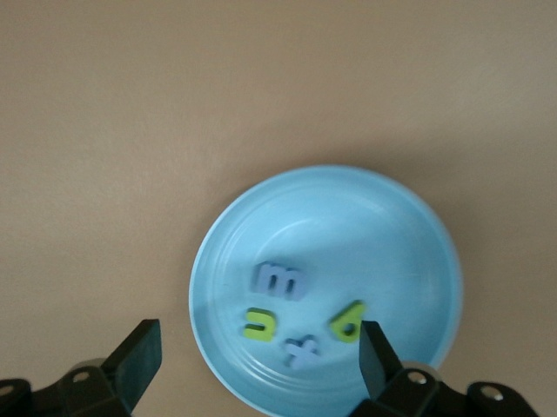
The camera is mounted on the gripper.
Pixel x=470, y=148 has a depth from the camera of 26.4 centimeters.
The range from the camera to pixel x=177, y=120 is 25.8 centimeters.
Pixel x=134, y=124 lies at roughly 25.8 centimeters from the camera.
Seen from the camera, the lime letter at pixel x=259, y=325 lies at a depth of 27.5 centimeters.
